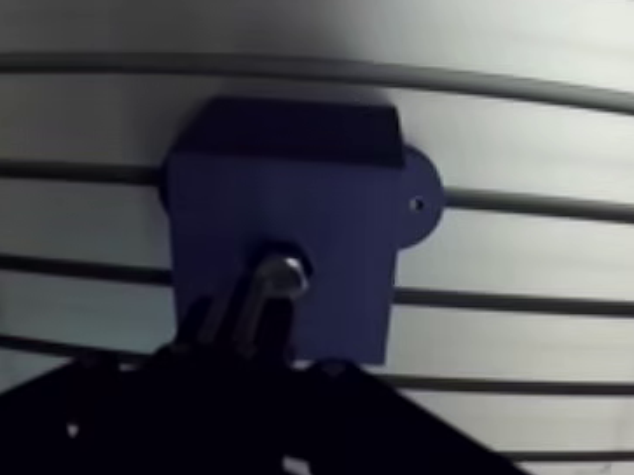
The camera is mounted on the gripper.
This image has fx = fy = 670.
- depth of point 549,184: 27 cm
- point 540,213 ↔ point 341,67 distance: 11 cm
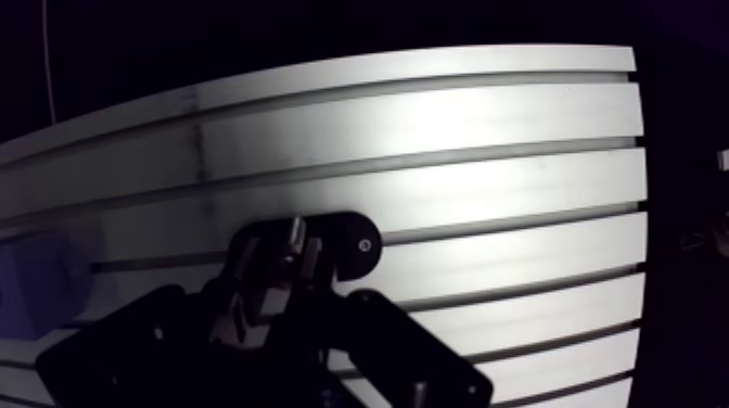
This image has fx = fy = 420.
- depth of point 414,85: 27 cm
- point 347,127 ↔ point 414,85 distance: 5 cm
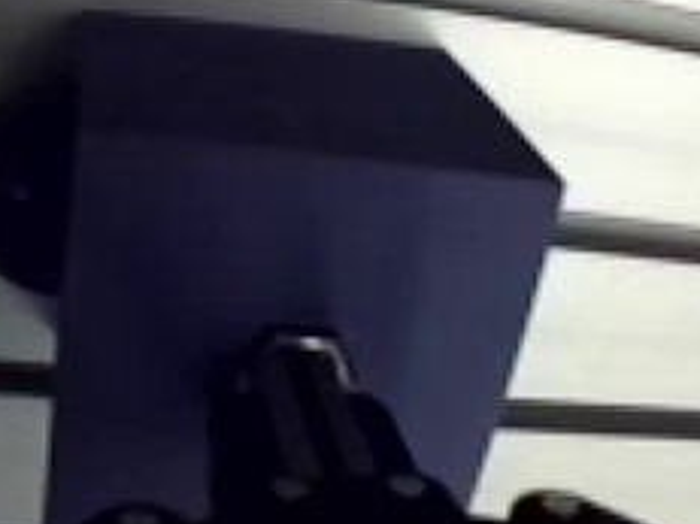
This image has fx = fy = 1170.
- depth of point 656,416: 30 cm
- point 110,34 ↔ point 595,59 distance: 10 cm
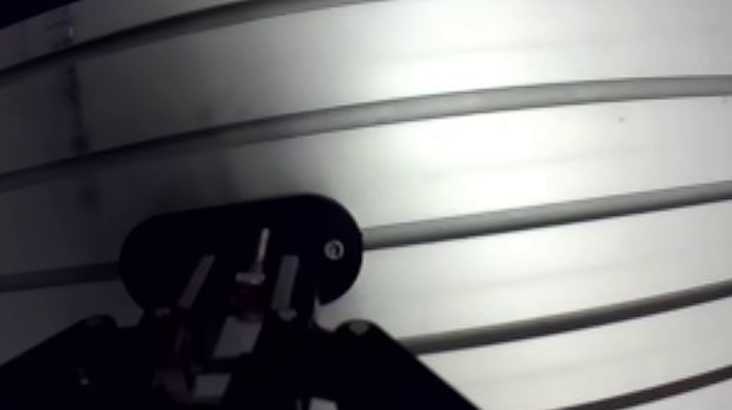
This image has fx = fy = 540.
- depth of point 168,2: 20 cm
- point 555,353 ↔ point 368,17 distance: 17 cm
